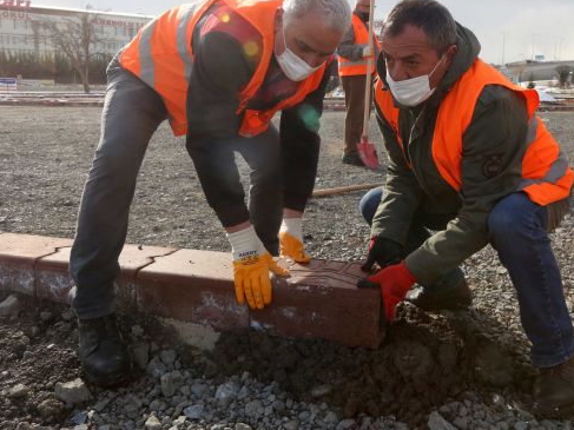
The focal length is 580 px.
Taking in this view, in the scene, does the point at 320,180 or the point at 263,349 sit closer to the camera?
the point at 263,349

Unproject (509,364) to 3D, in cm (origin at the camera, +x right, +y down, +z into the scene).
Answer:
(80, 54, 208)

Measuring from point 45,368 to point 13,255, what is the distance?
679 mm

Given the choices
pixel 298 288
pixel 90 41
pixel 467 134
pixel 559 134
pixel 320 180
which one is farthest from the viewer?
pixel 90 41

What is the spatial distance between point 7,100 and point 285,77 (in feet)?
59.3

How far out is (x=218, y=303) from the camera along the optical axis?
2352 millimetres

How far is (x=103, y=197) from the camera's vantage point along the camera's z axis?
2.20m

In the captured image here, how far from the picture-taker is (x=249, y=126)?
2574 mm

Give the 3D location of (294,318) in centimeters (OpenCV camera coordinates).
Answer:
(3, 40, 226)

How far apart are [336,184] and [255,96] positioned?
3305 mm

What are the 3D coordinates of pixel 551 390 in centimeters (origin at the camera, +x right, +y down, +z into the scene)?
(86, 57, 188)

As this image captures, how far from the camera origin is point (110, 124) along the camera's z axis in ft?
7.43

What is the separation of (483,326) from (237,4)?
5.36 ft

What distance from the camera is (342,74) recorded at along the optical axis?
270 inches

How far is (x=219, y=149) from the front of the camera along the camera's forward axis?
2.16 meters

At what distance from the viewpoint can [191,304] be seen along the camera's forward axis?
2.39 m

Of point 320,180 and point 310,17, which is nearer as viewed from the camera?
point 310,17

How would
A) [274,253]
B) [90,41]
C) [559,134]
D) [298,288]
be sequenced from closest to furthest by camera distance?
[298,288] < [274,253] < [559,134] < [90,41]

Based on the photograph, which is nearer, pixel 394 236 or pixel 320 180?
pixel 394 236

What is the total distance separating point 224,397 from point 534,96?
1.48 m

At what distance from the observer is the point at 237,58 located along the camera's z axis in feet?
6.82

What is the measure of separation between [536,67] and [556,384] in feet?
251

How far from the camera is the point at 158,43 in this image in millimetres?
2335
